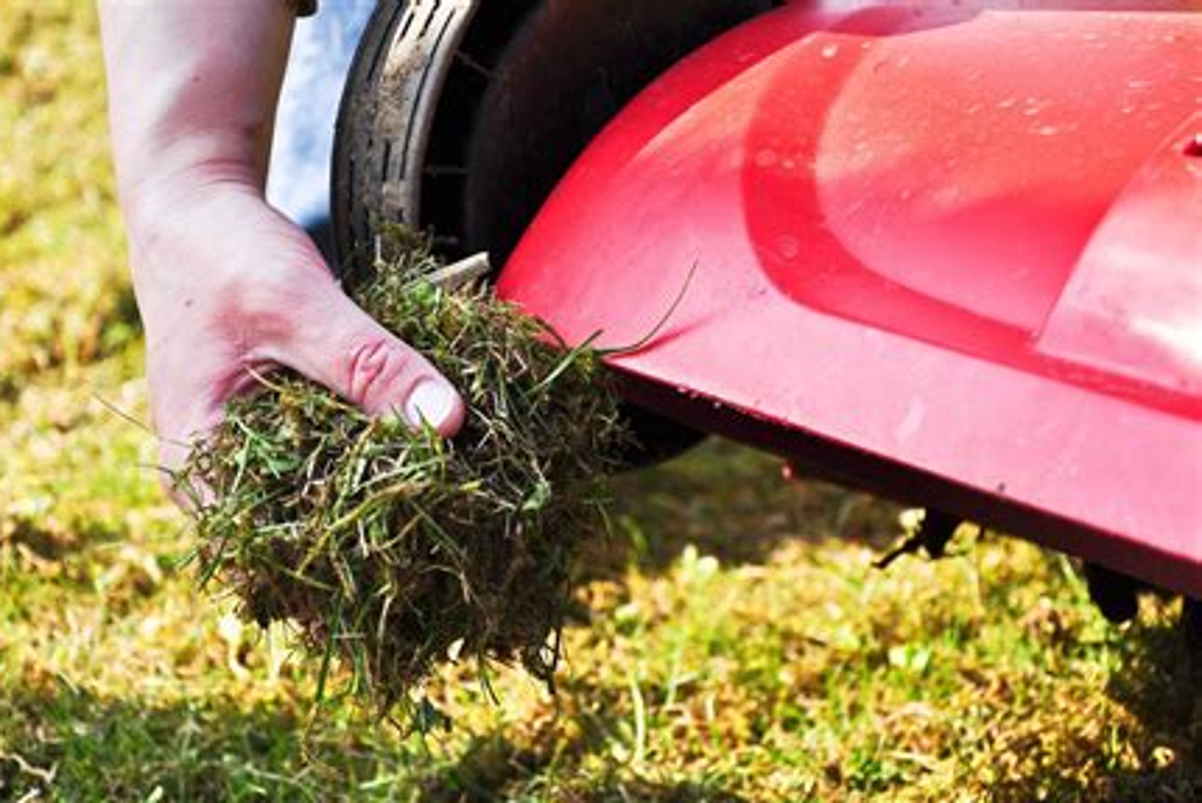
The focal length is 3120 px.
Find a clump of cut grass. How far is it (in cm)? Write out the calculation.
Position in the image: (415, 496)
Edges: (241, 602), (605, 379)
Span in pixels = sqrt((605 - 241)**2 + (602 - 379)**2) = 427 px
Actual span ~ 17.0 cm
Distance from the camera = focal length * actual span / span in pixels = 3120 * 17.0 / 427 = 124.2 cm
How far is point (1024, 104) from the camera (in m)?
1.283
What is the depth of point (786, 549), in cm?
175.0
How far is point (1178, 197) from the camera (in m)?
1.199
